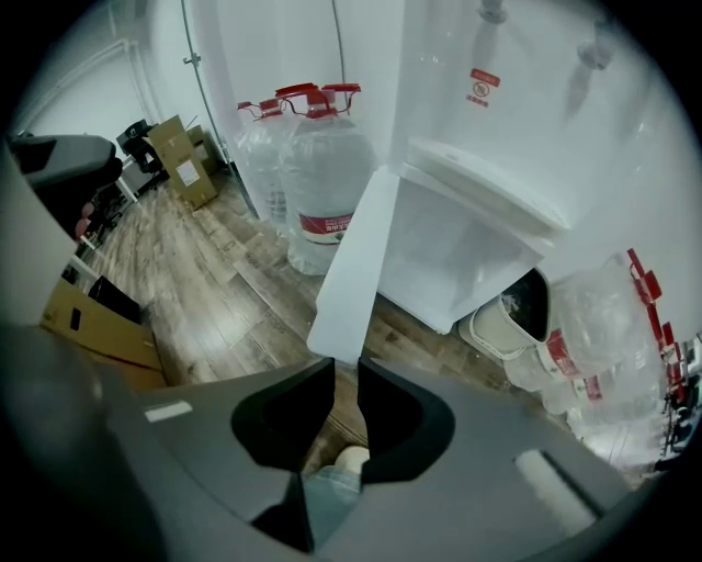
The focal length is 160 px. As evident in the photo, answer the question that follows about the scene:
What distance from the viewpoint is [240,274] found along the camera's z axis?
0.622m

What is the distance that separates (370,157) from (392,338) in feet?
1.639

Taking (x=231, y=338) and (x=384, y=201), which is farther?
(x=231, y=338)

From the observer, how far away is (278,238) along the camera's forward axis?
28.30 inches

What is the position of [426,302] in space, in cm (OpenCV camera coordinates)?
(23.2, 7.3, 46.5)

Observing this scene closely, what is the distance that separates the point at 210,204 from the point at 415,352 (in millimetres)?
1542

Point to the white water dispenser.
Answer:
(495, 120)

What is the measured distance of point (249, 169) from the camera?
1.521 feet

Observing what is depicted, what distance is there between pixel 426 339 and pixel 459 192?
0.443 m

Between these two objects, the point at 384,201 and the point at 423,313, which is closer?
the point at 384,201

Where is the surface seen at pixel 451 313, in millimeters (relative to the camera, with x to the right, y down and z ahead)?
(296, 102, 427)

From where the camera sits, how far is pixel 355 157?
310 mm

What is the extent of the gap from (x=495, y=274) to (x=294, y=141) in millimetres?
486

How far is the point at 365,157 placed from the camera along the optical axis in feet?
1.053

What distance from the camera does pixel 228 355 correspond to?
455mm

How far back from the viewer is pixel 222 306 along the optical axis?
0.547 meters

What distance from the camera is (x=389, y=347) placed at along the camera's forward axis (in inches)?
18.74

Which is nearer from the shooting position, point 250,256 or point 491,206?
point 491,206

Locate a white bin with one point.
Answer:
(516, 312)
